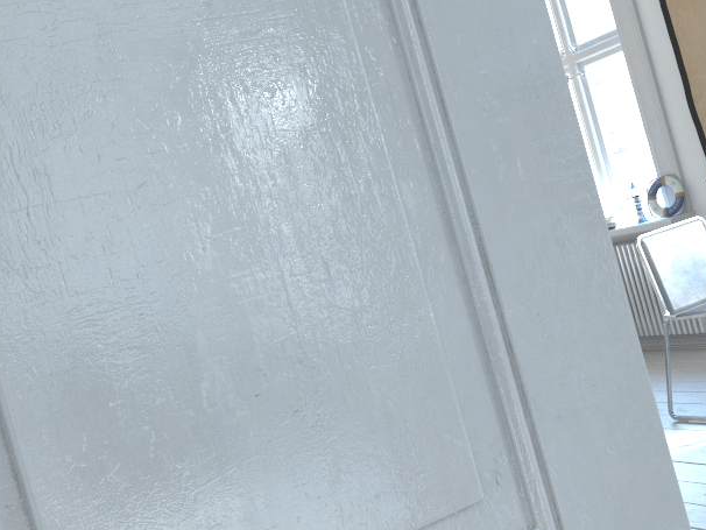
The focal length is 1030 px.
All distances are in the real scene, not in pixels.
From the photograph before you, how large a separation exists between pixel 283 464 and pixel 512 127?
315 millimetres

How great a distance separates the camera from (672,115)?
5.47 metres

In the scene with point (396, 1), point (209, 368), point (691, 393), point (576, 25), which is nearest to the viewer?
point (209, 368)

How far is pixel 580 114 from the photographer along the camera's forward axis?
6.24 m

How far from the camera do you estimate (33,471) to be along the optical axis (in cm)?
62

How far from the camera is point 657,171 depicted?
5650 mm

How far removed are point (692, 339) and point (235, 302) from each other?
5.44 metres

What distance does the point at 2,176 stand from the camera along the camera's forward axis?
630 mm

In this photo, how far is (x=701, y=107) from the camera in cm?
523

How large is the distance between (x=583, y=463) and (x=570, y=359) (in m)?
0.08

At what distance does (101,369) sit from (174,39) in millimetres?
222

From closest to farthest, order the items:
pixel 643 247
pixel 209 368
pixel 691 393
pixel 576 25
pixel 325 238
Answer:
1. pixel 209 368
2. pixel 325 238
3. pixel 643 247
4. pixel 691 393
5. pixel 576 25

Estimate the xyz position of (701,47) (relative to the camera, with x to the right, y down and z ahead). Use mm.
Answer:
(1756, -1096, 5129)

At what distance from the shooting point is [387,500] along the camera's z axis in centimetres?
72

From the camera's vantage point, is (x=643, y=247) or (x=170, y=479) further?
(x=643, y=247)

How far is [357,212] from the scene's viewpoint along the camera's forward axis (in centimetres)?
74

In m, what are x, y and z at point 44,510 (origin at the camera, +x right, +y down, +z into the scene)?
(-0.18, 0.15, 0.62)

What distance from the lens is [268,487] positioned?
2.25 ft

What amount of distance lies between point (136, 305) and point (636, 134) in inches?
220

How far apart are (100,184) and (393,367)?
239mm

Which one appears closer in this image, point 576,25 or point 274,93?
point 274,93

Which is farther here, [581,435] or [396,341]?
[581,435]

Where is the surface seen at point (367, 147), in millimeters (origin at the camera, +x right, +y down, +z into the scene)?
(11, -85, 744)
